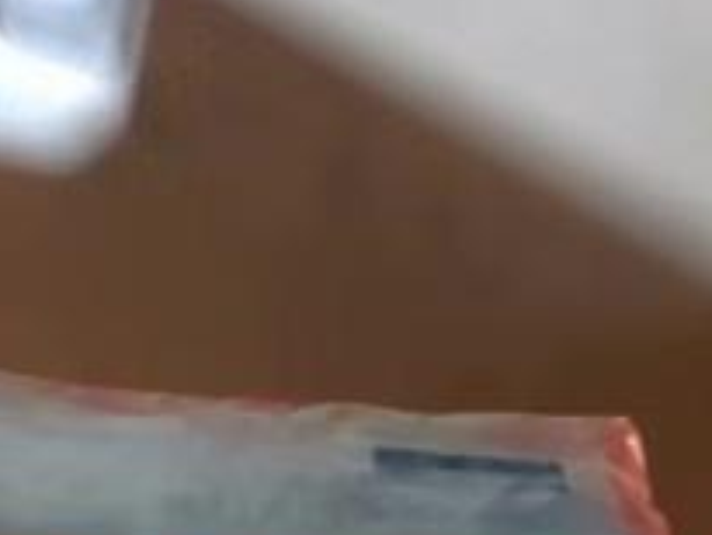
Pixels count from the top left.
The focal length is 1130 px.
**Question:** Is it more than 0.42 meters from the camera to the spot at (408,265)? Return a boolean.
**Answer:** True

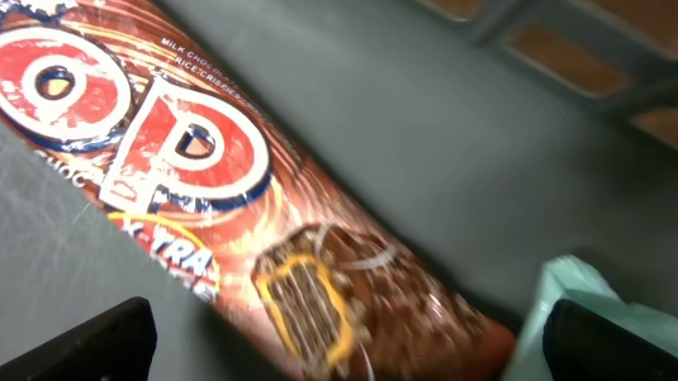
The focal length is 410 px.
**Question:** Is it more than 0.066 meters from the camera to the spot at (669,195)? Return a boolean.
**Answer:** True

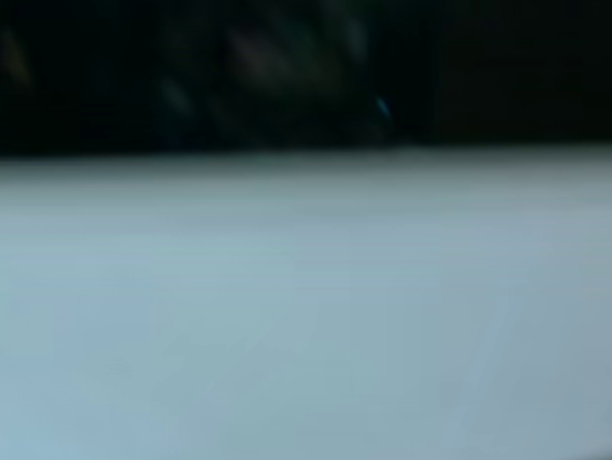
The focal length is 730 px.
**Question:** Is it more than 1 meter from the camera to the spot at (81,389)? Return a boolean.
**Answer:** False

